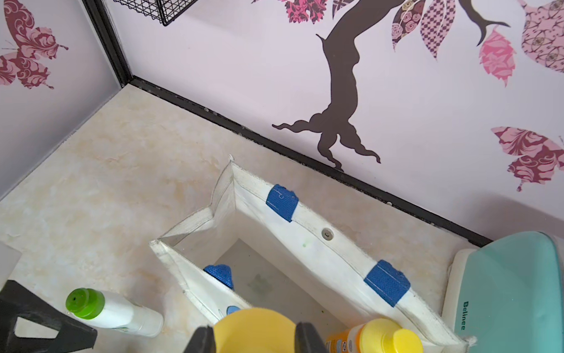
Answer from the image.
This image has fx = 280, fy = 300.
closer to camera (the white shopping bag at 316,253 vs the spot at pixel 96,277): The white shopping bag at 316,253
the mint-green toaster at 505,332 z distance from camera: 39 cm
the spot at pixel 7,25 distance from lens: 49 cm
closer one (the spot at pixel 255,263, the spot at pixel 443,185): The spot at pixel 255,263
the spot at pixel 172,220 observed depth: 55 cm
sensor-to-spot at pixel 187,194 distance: 59 cm
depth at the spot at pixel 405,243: 58 cm
